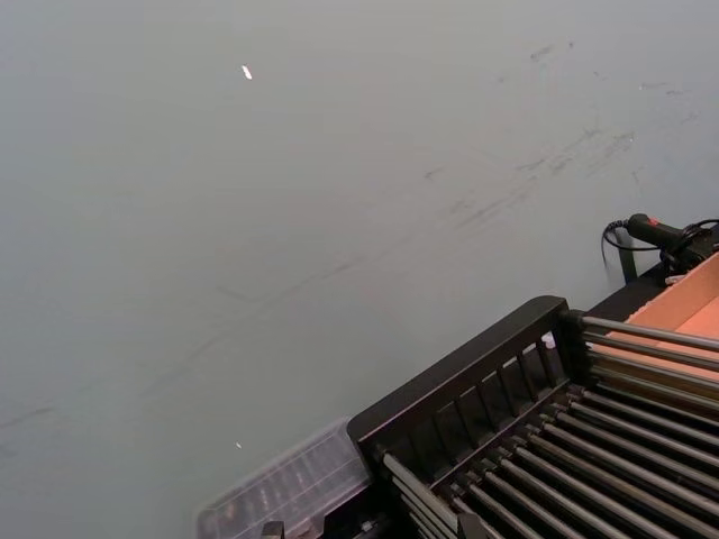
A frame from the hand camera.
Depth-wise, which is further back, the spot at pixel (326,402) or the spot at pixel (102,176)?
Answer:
spot at pixel (326,402)
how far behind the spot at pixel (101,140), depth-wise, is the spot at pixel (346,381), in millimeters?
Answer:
132
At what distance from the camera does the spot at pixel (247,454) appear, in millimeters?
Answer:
465
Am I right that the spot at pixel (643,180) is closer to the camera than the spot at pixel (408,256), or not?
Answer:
no
